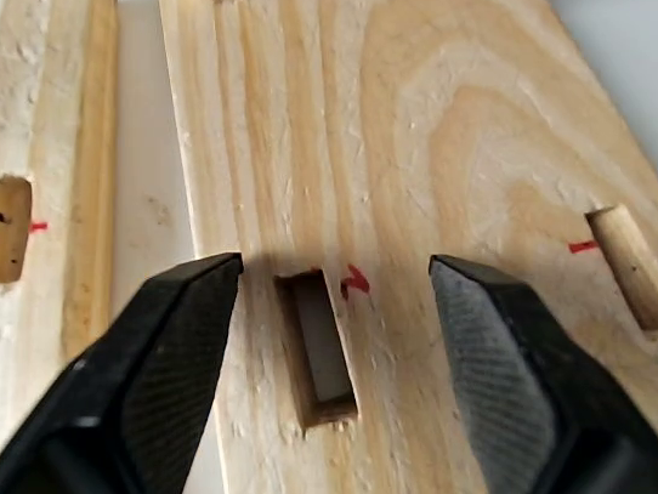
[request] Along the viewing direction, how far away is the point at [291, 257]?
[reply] It's 10.7 cm away.
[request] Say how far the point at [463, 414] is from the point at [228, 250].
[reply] Around 7.4 cm, point to point.
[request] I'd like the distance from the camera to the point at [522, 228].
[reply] About 10.7 cm.
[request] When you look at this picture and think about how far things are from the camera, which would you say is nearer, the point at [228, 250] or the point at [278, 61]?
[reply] The point at [228, 250], it seems.
